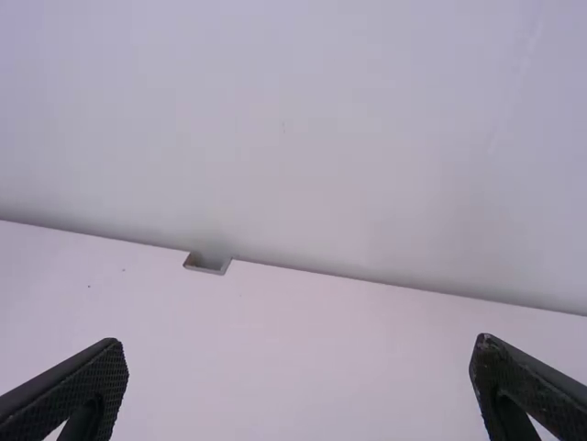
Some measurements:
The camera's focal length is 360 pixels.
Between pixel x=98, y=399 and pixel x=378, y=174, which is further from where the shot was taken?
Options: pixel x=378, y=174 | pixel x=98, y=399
pixel x=378, y=174

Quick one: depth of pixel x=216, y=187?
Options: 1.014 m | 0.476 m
0.476 m

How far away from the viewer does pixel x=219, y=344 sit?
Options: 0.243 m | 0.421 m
0.421 m

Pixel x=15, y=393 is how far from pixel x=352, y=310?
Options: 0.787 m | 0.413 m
0.413 m

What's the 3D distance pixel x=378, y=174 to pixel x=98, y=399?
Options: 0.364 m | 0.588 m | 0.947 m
0.364 m

